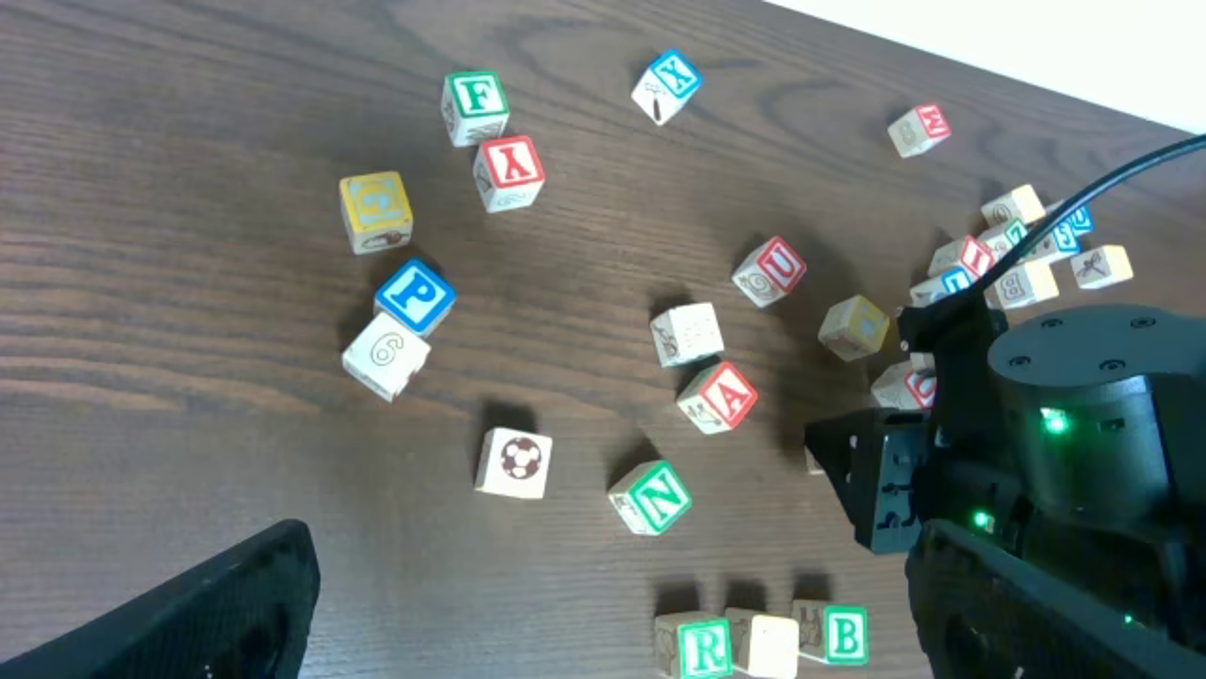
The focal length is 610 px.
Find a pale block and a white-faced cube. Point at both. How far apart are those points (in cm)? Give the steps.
Pale block: at (509, 170), depth ≈ 34.4 cm
White-faced cube: at (387, 351), depth ≈ 29.4 cm
Difference in the image plane ≈ 11.3 cm
Depth difference = 34.4 − 29.4 = 5.0 cm
Distance = √(difference in the image plane² + depth difference²) = √(11.3² + 5.0²) = 12.4 cm
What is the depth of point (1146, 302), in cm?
59.3
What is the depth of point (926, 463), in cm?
29.8
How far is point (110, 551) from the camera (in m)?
0.26
